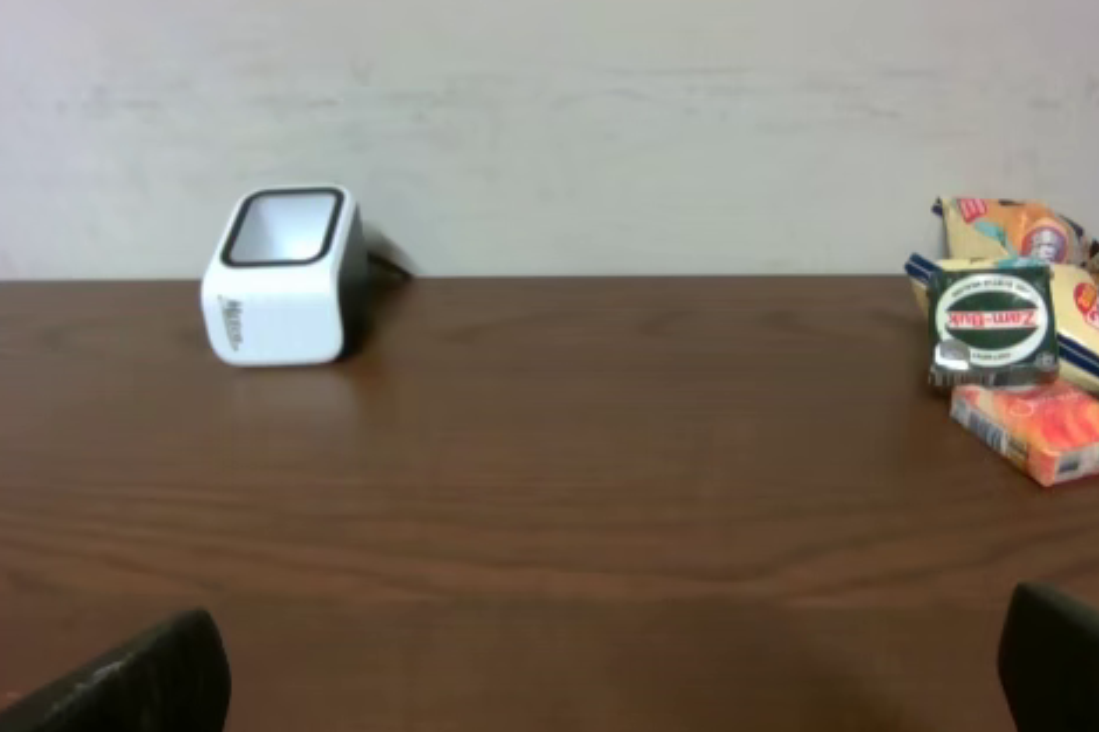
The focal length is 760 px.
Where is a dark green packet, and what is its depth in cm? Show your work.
Position in the image: (992, 326)
Edges: (987, 271), (995, 385)
Size in pixels = sqrt((995 - 987)**2 + (385 - 271)**2) = 114 px
Real size ~ 6.6 cm
Depth = focal length * real size / size in pixels = 760 * 6.6 / 114 = 44.0 cm
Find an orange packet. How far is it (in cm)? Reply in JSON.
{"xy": [1055, 431], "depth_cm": 37.5}
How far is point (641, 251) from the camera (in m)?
0.606
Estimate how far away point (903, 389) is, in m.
0.462
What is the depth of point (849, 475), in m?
0.393
